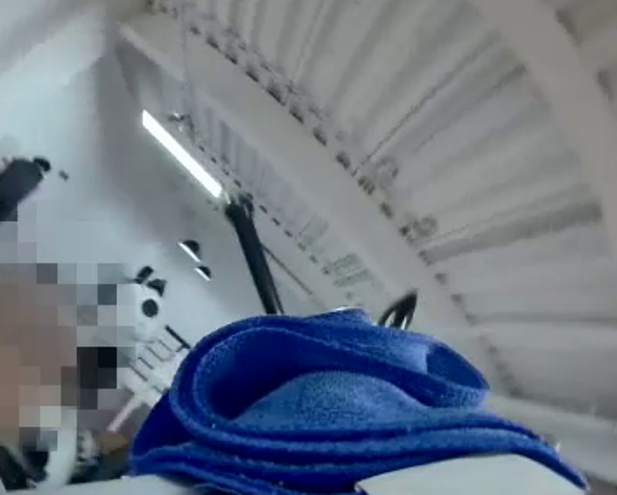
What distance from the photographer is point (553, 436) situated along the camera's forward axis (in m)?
1.24

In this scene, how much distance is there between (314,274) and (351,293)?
0.58 meters

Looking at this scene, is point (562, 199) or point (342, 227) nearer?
point (562, 199)

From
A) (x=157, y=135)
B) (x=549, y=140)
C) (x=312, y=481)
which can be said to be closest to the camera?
(x=312, y=481)

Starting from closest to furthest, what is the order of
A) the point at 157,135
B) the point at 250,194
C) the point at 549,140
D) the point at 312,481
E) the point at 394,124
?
1. the point at 312,481
2. the point at 549,140
3. the point at 394,124
4. the point at 157,135
5. the point at 250,194

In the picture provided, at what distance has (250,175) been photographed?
3.20 meters

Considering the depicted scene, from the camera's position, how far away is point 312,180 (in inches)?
74.79

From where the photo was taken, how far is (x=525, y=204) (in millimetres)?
1083

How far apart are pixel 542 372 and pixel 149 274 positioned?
5.44 m

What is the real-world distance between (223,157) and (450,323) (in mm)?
3136

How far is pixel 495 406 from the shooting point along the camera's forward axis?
68.52 inches

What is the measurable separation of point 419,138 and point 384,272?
93.7cm

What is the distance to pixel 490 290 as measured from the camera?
62.89 inches

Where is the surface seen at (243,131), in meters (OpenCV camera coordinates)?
(-0.474, -0.837, 1.926)

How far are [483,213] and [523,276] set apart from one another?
496 millimetres

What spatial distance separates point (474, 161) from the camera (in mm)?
1183

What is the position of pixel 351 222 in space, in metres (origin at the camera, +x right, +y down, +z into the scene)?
(0.298, -0.185, 1.894)

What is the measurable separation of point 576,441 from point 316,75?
129.09 inches

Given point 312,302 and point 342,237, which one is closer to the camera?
point 342,237

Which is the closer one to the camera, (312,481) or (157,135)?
(312,481)

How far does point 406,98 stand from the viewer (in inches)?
49.57

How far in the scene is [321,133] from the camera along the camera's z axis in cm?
190.1

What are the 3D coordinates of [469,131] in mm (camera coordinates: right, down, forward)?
(729, -591, 1116)
